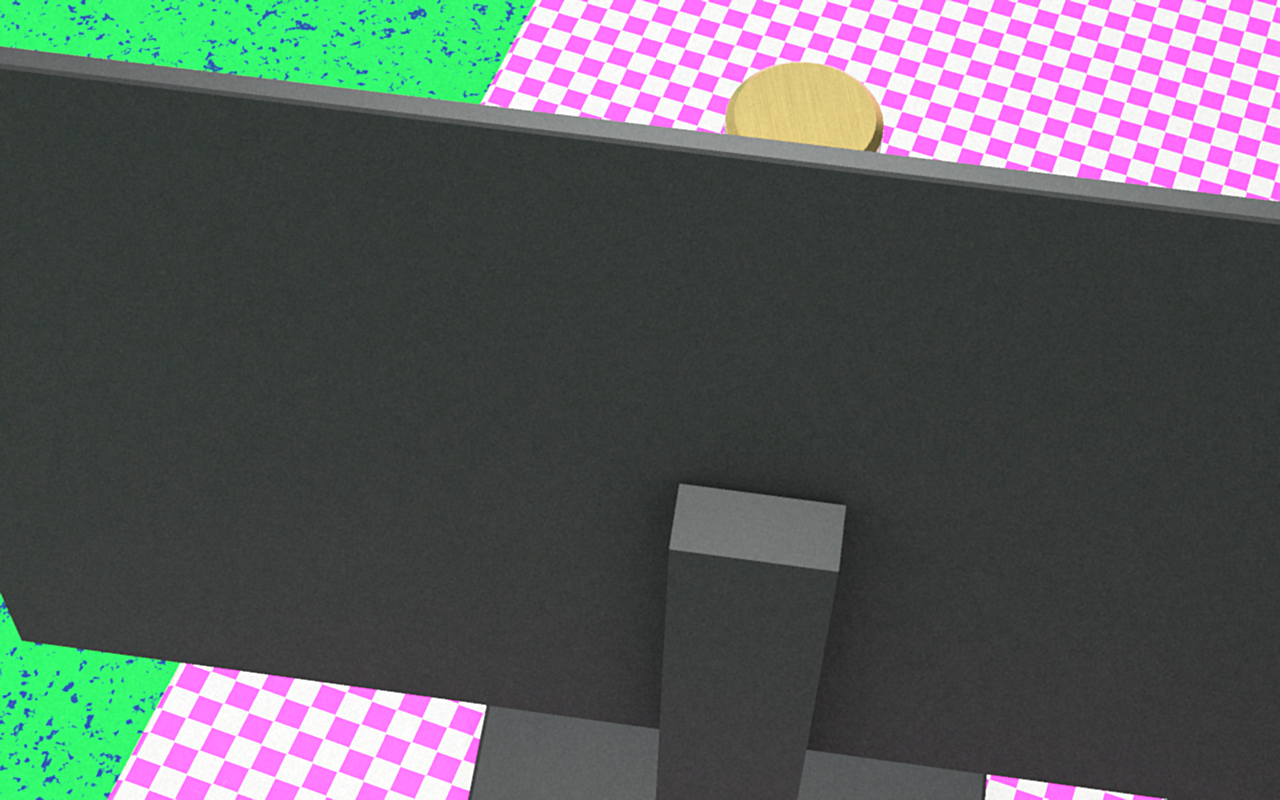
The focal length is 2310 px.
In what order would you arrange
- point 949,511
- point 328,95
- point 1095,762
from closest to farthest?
point 328,95, point 949,511, point 1095,762

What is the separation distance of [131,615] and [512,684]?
15.1cm

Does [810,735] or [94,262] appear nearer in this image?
[94,262]

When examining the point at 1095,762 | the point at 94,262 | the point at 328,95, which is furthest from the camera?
the point at 1095,762

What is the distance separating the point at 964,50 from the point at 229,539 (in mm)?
567

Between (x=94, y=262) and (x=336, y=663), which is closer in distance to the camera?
(x=94, y=262)

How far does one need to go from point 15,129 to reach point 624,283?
0.18 metres

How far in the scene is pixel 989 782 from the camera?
3.304 ft

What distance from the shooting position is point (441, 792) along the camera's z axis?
1.00 metres

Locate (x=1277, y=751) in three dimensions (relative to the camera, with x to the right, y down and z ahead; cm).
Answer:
(23.7, 13.1, 86.1)

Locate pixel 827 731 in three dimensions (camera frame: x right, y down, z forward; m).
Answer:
(0.073, 0.129, 0.901)

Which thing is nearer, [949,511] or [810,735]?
[949,511]

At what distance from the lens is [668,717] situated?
2.789 feet

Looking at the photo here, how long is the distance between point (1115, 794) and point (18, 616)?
470mm

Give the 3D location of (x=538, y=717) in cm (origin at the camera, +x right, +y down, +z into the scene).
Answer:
(-4.4, 13.9, 101.0)

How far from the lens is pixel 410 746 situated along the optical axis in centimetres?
101.2

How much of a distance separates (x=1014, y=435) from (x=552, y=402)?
145mm

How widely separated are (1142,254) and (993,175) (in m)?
0.05

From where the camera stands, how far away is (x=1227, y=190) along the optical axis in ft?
3.91

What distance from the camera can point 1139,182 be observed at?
1.19 m

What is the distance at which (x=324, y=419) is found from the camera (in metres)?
0.76

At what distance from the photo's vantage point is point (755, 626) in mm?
782

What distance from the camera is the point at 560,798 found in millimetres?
989
